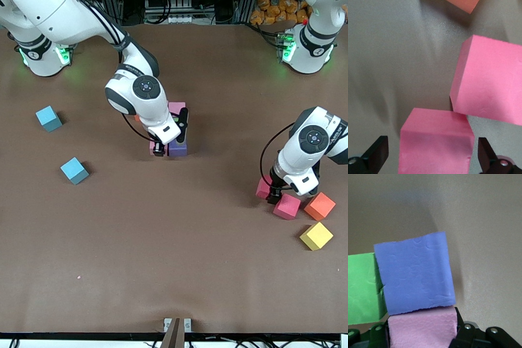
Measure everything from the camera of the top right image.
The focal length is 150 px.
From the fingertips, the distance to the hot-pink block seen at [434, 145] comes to 1.8 inches.
